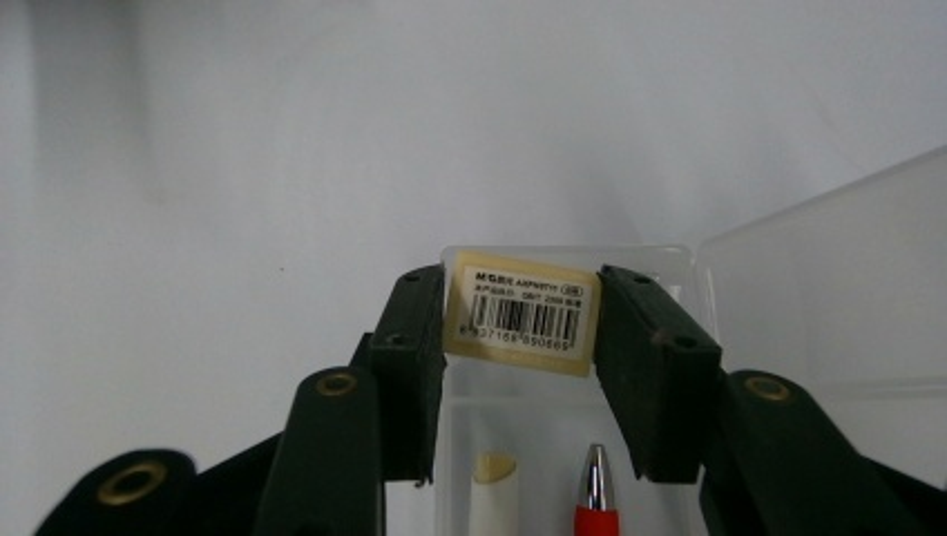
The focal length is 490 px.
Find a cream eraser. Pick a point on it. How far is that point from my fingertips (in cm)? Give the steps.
Where the fingertips would meet: at (511, 296), depth ≈ 11.2 cm
Cream eraser: at (519, 309), depth ≈ 8.6 cm
Ahead = object depth - fingertip depth = 8.6 - 11.2 = -2.6 cm
Right of the fingertips ≈ -0.1 cm
Down from the fingertips ≈ 0.1 cm
Total distance = √(ahead² + right² + down²) = √((-2.6)² + (-0.1)² + 0.1²) = 2.6 cm
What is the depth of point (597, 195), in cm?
16.6
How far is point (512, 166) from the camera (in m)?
0.170
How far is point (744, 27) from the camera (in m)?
0.188
